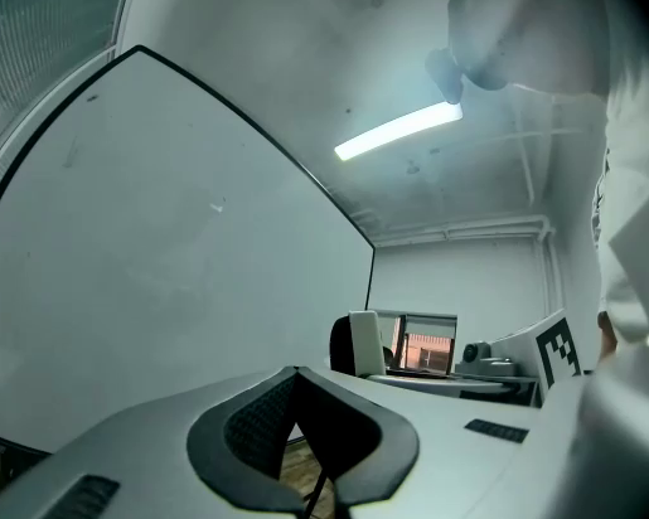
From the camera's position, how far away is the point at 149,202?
258 mm

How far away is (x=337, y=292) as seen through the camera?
0.723 meters

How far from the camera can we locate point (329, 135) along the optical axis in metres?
2.548

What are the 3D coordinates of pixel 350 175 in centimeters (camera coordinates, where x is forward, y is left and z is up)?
(288.6, -43.2, 130.6)

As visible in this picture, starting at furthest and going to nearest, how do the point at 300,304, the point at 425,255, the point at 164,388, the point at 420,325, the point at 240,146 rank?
1. the point at 425,255
2. the point at 420,325
3. the point at 300,304
4. the point at 240,146
5. the point at 164,388

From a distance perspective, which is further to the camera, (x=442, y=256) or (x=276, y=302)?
(x=442, y=256)

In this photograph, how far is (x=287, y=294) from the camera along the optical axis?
1.715ft

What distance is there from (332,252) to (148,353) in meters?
0.626

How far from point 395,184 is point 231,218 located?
2.862 m

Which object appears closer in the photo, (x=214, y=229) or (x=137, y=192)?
(x=137, y=192)

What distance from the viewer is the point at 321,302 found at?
0.643m

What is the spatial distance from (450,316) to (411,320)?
0.571 m

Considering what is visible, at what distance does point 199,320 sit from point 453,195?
334.9 centimetres

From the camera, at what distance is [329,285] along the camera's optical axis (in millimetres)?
689

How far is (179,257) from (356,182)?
119.26 inches

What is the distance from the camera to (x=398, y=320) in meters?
2.753

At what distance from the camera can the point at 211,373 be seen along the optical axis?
0.320m

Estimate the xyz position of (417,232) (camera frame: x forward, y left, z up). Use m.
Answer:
(2.748, -1.385, 0.407)

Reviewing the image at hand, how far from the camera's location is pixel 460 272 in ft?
8.052

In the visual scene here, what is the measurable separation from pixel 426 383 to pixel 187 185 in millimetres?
470

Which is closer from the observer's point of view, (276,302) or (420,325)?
(276,302)

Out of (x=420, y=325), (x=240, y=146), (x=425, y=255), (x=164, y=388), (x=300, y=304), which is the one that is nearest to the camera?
(x=164, y=388)

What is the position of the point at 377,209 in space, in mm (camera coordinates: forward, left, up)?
(3222, -910, 849)
